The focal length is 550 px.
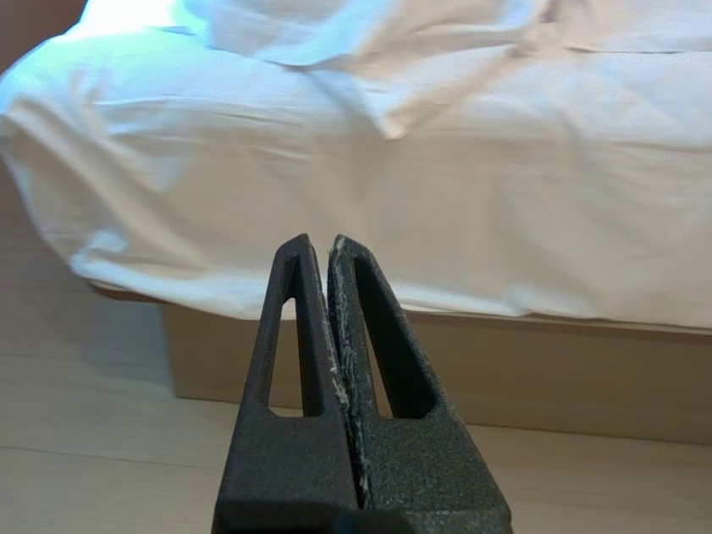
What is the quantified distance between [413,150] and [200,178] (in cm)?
24.4

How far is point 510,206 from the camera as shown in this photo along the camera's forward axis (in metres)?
0.631

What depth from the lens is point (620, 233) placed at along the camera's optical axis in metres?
0.634

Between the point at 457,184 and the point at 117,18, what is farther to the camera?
the point at 117,18

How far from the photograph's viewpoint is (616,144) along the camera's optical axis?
0.596 metres

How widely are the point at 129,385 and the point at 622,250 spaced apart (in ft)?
2.607

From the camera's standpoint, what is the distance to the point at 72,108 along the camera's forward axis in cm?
59.7

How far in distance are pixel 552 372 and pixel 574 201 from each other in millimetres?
334

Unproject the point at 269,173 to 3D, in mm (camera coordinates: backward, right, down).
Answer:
(-622, -101, -106)

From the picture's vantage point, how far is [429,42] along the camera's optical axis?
610 millimetres

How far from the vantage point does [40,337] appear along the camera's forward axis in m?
1.012

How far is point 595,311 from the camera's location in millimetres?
674

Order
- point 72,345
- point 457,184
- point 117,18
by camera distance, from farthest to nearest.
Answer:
1. point 72,345
2. point 117,18
3. point 457,184

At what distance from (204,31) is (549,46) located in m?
0.410

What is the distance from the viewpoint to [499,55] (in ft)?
2.022

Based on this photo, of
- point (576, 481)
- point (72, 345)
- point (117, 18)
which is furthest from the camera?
point (72, 345)

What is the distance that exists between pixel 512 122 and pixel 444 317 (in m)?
0.241

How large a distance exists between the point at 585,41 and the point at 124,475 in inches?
34.39

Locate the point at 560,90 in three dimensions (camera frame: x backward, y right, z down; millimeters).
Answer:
(-609, 211, -186)

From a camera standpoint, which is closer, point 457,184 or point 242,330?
point 457,184

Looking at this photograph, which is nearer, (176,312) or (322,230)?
(322,230)

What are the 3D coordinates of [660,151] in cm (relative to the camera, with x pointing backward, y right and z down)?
(-60.0, 30.5, -11.7)

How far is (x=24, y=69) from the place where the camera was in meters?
0.607
